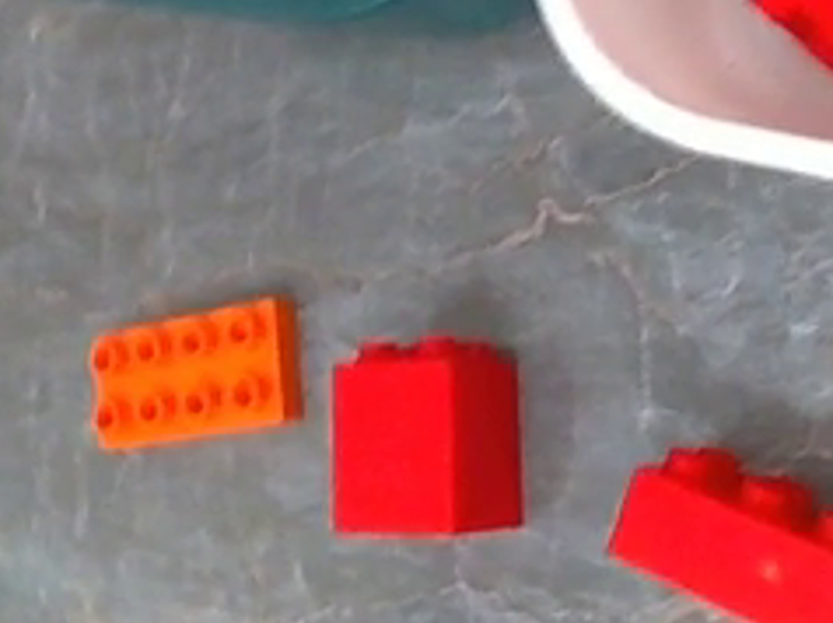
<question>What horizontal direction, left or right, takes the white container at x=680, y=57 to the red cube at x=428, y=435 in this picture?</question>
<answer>Left.</answer>
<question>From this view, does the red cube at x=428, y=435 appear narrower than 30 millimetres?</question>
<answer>No.</answer>
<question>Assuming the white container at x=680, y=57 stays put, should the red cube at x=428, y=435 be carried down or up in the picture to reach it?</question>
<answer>Up.</answer>
